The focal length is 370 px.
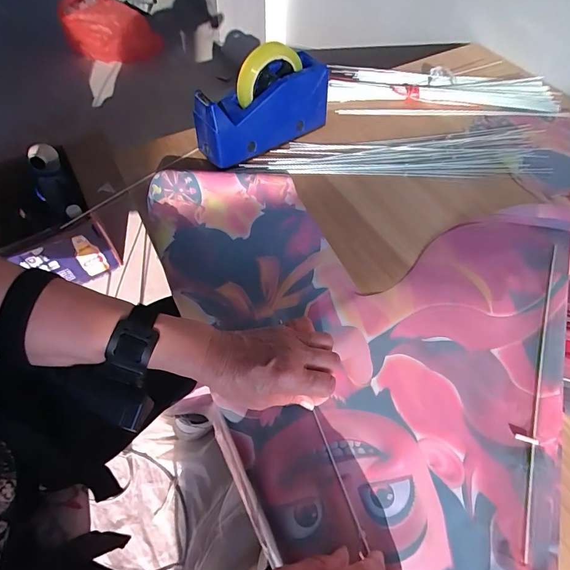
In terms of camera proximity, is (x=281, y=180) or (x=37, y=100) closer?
(x=281, y=180)

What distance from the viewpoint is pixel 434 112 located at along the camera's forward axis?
2.075ft

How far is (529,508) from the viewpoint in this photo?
308mm

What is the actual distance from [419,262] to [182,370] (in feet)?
1.003

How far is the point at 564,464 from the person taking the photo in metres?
0.331

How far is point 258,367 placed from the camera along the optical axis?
31.3 centimetres

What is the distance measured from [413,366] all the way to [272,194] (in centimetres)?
29.2

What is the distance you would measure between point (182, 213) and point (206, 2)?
1.859 m

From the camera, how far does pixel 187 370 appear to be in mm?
321

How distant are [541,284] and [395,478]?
0.271m

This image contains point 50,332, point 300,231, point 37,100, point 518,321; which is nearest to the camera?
point 50,332

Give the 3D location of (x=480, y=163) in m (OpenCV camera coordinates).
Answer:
(0.294, -0.183, 0.554)

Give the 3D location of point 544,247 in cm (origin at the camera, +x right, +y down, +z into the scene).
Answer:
(30.8, -4.4, 43.8)

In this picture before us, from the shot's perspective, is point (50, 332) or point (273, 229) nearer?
point (50, 332)

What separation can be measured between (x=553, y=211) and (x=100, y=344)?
523 mm

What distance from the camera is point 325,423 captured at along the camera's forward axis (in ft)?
1.149

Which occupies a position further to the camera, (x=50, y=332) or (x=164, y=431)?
(x=164, y=431)

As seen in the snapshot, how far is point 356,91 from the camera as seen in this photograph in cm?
63.0

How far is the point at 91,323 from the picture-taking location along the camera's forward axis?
30.2 cm

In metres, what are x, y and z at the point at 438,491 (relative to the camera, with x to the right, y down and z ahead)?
(0.134, 0.180, 0.323)

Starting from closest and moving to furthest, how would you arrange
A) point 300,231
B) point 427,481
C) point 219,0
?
1. point 427,481
2. point 300,231
3. point 219,0

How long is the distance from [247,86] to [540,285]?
0.465 m

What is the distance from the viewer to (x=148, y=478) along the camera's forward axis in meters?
0.784
